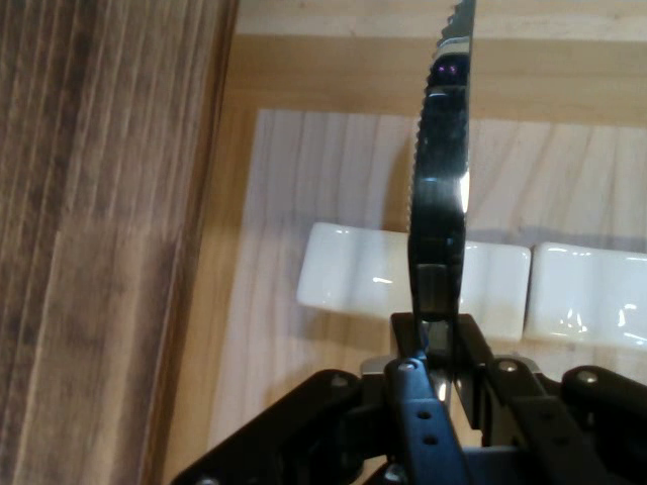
additional distance pixel column 53, row 124 beyond pixel column 357, row 439 ... 10.3 cm
camera proximity the table knife at column 441, row 202 vs pixel column 575, row 470 ... pixel column 575, row 470
pixel column 230, row 219 observed depth ... 33.1 cm
closer to viewer pixel column 271, row 267 vs pixel column 25, row 63 ... pixel column 25, row 63
